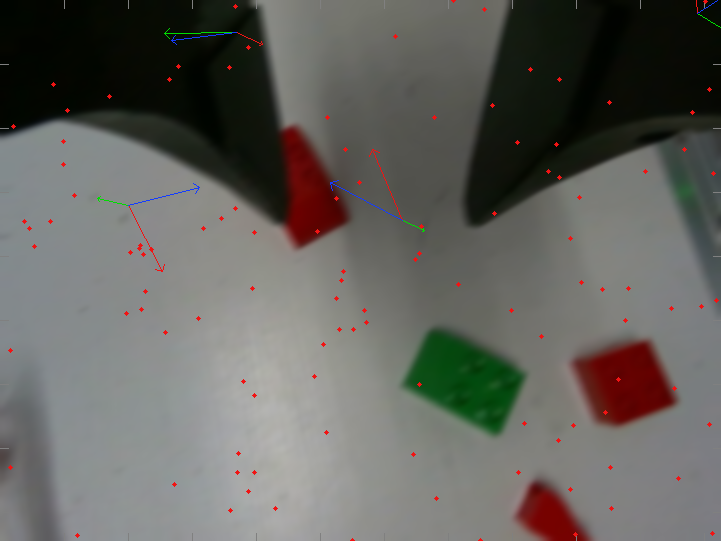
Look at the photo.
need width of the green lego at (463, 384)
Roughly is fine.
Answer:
3 cm
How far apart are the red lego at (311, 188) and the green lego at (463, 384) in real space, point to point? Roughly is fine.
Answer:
12 cm
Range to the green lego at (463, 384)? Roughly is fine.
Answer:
20 cm
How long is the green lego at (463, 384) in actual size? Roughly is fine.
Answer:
5 cm
